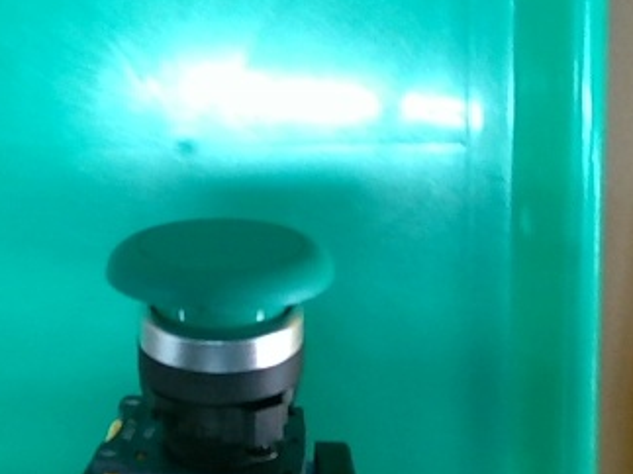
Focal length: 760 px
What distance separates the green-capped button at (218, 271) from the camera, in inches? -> Maybe 5.6in.
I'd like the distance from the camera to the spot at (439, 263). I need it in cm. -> It's 24.9cm away.
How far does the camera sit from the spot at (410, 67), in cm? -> Roughly 24.3cm.
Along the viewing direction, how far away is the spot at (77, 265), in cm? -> The camera is 24.5cm from the spot at (77, 265).
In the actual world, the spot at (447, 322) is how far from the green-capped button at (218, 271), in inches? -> About 5.0in.
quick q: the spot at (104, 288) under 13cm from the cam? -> No.
